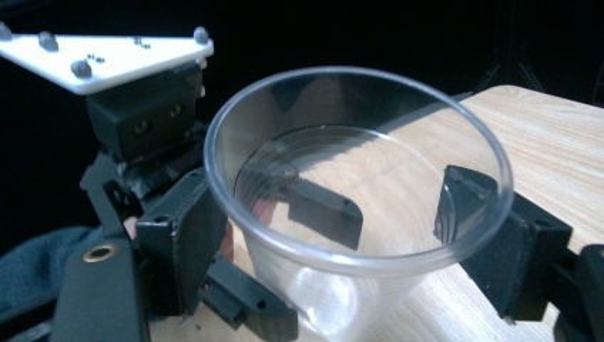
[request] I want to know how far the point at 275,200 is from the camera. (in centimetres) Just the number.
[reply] 12.6
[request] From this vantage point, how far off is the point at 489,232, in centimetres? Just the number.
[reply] 6.4
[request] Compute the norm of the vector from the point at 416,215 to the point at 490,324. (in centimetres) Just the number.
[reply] 18.3
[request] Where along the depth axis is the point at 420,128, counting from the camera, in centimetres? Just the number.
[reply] 10.2
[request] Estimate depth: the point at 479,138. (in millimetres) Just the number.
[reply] 85
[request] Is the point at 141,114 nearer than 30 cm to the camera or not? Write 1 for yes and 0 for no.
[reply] 1
